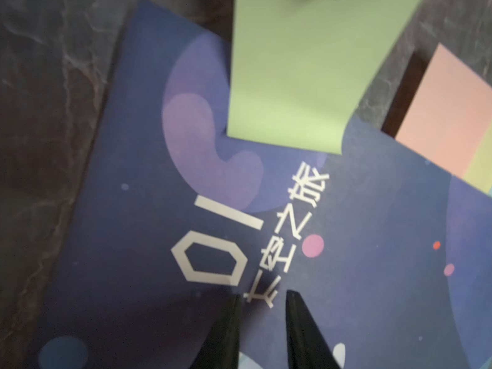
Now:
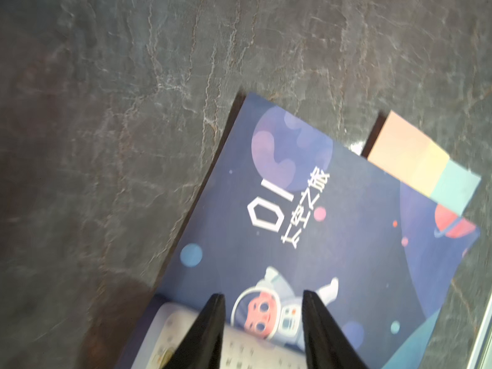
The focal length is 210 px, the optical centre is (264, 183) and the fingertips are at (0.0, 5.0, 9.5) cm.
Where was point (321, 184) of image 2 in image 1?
[313, 193]
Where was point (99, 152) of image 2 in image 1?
out of view
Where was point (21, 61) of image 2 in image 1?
out of view
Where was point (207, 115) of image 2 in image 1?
[71, 49]
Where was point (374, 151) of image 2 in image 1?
[406, 124]
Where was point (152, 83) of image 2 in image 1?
out of view
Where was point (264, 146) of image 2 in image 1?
[191, 126]
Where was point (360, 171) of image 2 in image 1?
[384, 163]
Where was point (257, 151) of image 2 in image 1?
[178, 139]
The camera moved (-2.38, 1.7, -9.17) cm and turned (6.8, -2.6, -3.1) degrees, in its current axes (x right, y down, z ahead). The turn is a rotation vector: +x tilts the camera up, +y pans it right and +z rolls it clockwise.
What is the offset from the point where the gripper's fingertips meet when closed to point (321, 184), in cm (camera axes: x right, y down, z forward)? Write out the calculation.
Match in image 1: (313, 193)
Lens distortion: small
Without the rotation = (313, 193) rotated by (-6.8, 2.6, 3.1) degrees = (323, 221)
Parallax in y = 221 − 184 = 37 px
Pixels from centre = 221 − 183 = 38 px
Depth = (focal length × move down − pixels from centre × move ahead) ÷ parallax = (210 × 1.7 − 38 × (-9.17)) ÷ 37 = (357 − (-348.46)) ÷ 37 = 705.46 ÷ 37 = 19.1 cm
Right of the camera = (x − centre x) × depth ÷ focal length = (321 − 264) × 19.1 ÷ 210 = 5.2 cm
Down from the camera = (y − centre y) × depth ÷ focal length = (184 − 183) × 19.1 ÷ 210 = 0.1 cm
From the fingertips = (right, down, depth) − fingertips = (5.2, 0.1, 19.1) − (0.0, 5.0, 9.5) = (5.2, -4.9, 9.6) cm
Would the fingertips close on that exact spot? no
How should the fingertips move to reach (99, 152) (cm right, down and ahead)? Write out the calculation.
Match in image 1: out of view, so can't triangulate
Depth ≈ 16.8 cm
Right of the camera ≈ -13.2 cm
Down from the camera ≈ -2.3 cm
From the fingertips = (right, down, depth) − fingertips = (-13.2, -2.3, 16.8) − (0.0, 5.0, 9.5) = (-13.2, -7.3, 7.3) cm
Would the fingertips close on that exact spot? no
